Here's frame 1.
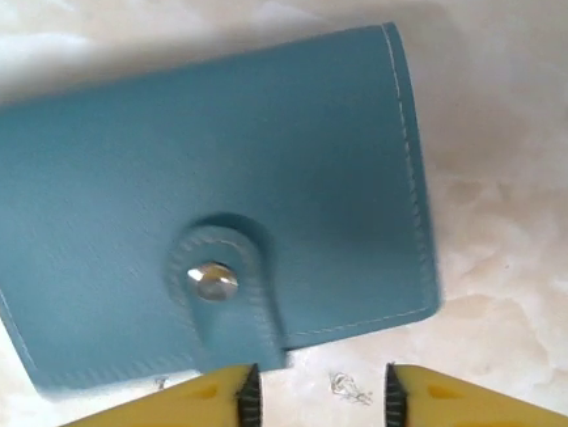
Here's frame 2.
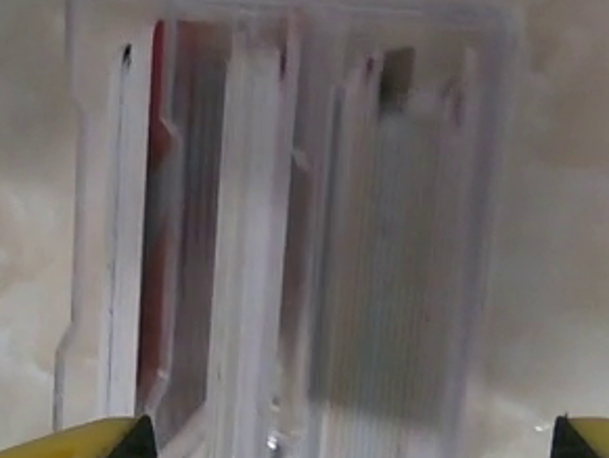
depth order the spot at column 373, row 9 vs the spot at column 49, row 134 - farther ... spot at column 49, row 134
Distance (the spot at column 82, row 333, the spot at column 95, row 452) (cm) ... 17.0
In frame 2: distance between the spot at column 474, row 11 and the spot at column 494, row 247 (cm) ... 5.0
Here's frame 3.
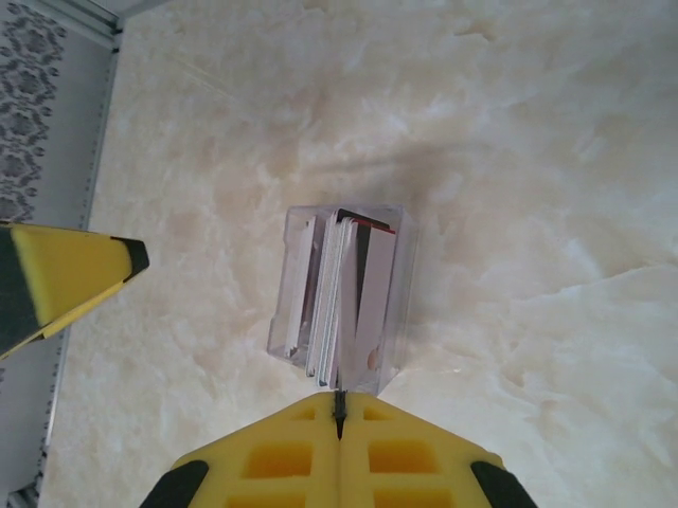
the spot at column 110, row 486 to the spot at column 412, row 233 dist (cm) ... 45.2
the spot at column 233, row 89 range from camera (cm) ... 41.3
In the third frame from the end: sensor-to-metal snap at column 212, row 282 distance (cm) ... 12.1
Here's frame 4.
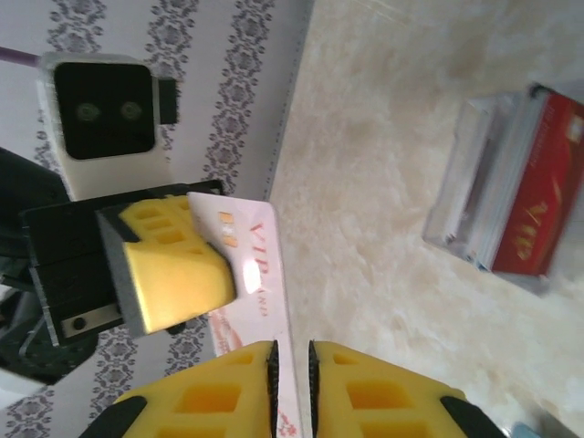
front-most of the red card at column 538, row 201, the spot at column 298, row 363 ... red card at column 538, row 201
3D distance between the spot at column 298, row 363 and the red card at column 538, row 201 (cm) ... 38.4
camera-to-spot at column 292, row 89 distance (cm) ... 63.4
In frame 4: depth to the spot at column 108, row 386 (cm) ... 71.9
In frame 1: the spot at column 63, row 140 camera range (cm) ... 11.5
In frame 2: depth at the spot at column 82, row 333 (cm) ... 24.8
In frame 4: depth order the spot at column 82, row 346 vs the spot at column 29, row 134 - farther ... spot at column 29, row 134
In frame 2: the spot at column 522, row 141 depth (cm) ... 16.5
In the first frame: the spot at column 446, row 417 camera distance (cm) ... 6.9
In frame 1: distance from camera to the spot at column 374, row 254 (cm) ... 12.1
